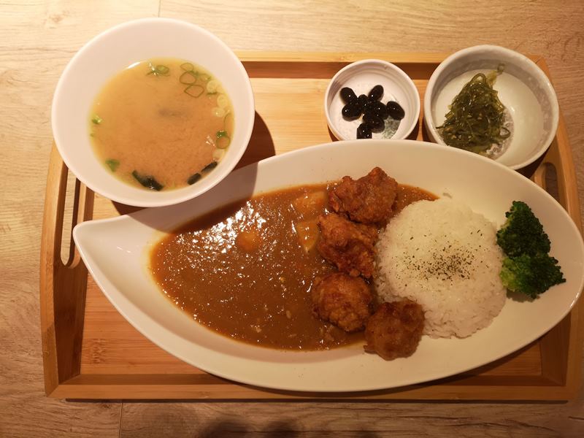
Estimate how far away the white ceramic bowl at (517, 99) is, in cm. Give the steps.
Edges: (423, 110), (559, 109)
Physical size ~ 11.2 cm
Size in the image = sqrt((559 - 423)**2 + (110 - 109)**2) = 136 px
Focal length ~ 460 px
Distance = focal length * physical size / size in the image = 460 * 11.2 / 136 = 37.9 cm
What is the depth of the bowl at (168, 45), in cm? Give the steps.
Edges: (51, 112), (254, 112)
Physical size ~ 15.6 cm
Size in the image = 254 - 51 = 203 px
Distance = focal length * physical size / size in the image = 460 * 15.6 / 203 = 35.3 cm
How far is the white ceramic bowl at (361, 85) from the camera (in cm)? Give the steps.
Edges: (324, 100), (420, 100)
Physical size ~ 8.0 cm
Size in the image = 420 - 324 = 96 px
Distance = focal length * physical size / size in the image = 460 * 8.0 / 96 = 38.3 cm
